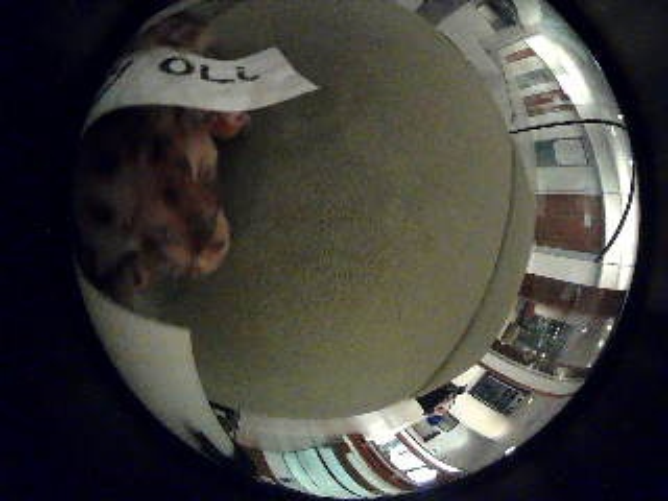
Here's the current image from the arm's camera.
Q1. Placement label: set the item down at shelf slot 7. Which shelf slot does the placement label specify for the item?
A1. The placement label specifies shelf slot 7.

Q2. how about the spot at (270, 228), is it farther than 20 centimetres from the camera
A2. No.

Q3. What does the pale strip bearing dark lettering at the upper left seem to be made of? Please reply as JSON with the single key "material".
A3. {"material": "paper or thin plastic"}

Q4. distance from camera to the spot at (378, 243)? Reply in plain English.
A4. The spot at (378, 243) sits about 10.8 centimetres away.

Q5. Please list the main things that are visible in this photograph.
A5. The photograph shows a broad olive-toned surface, a mottled reddish-brown shape, pale strips at the left, one of which bears dark lettering, and a brightly lit room in the background.

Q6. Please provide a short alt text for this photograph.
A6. A fisheye view shows a plain olive-toned surface with a mottled reddish-brown shape on the left and a brightly lit room beyond.

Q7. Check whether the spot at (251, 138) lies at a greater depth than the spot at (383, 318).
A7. No.

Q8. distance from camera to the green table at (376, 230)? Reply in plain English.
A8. 10.6 centimetres.

